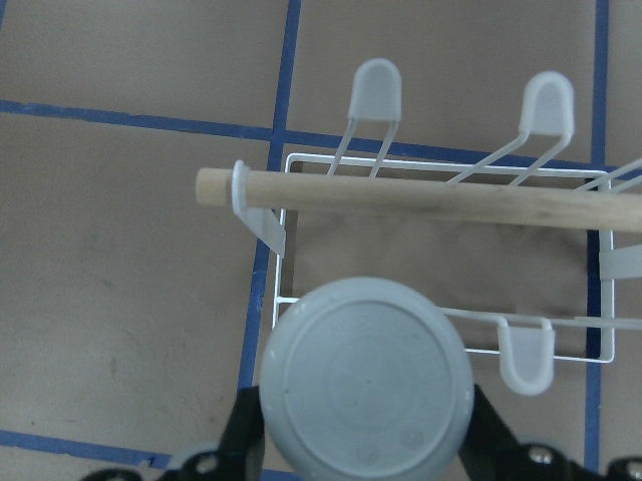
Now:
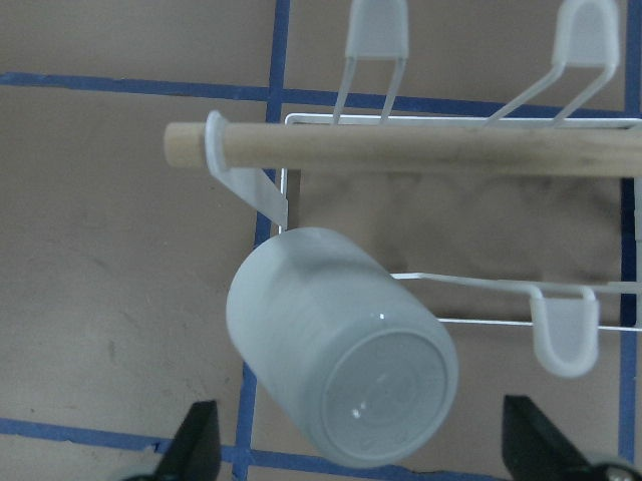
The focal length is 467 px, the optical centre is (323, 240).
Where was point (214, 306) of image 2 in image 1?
[212, 327]
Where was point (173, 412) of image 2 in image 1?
[168, 428]
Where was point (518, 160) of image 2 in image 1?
[488, 212]
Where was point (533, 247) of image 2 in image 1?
[508, 282]
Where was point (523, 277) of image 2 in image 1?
[498, 309]
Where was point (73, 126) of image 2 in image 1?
[89, 156]
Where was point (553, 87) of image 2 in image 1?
[527, 140]
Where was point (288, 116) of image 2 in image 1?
[289, 155]
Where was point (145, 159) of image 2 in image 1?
[155, 189]
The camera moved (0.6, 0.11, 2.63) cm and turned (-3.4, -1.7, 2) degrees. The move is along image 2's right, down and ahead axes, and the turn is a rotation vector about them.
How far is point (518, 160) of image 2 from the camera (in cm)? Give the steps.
Match in image 1: (488, 212)
Lens distortion: small
Without the rotation = (488, 212) rotated by (3.4, 1.7, -2) degrees = (503, 177)
Shift in y = 177 - 160 = 17 px
Pixels from centre = 177 - 240 = -63 px
Depth = (focal length × move down - pixels from centre × move ahead) / shift = (467 × 0.11 - (-63) × 2.63) / 17 = (51.37 - (-165.69)) / 17 = 217.06 / 17 = 12.8 cm
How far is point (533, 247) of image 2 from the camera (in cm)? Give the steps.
Match in image 1: (508, 282)
Lens distortion: small
Without the rotation = (508, 282) rotated by (3.4, 1.7, -2) degrees = (524, 248)
Shift in x = 524 - 533 = -9 px, too small to triangulate
Estimated depth ≈ 29.8 cm
